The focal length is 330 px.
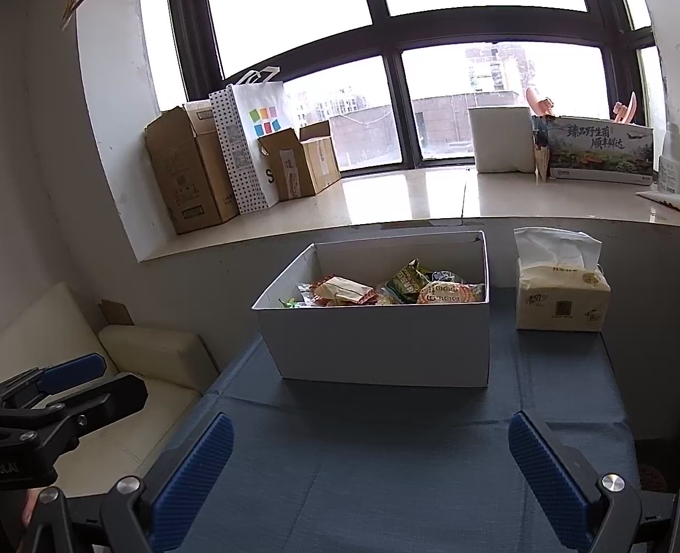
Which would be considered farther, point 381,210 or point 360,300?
point 381,210

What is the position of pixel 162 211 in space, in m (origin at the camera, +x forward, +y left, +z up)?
(0.990, 0.596, 0.230)

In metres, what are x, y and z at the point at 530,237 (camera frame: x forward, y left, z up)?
(0.414, -0.268, 0.062)

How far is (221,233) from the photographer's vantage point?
33.55 inches

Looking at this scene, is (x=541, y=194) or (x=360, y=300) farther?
(x=541, y=194)

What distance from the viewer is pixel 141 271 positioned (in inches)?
36.05

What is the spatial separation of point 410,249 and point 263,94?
783mm

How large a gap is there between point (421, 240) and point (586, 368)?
31.1 cm

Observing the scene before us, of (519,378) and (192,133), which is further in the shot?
(192,133)

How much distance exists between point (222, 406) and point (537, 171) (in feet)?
2.87

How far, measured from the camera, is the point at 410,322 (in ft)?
1.13

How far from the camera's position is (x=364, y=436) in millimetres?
339

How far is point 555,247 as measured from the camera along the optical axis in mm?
389

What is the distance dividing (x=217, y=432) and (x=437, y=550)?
23.9 centimetres

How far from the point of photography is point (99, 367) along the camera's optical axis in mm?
198

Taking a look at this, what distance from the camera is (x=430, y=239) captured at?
504 millimetres

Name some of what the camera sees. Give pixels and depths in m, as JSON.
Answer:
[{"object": "long printed carton", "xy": [600, 155], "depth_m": 0.580}, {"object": "tissue pack", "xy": [561, 296], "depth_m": 0.371}]

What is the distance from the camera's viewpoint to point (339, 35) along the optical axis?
902mm
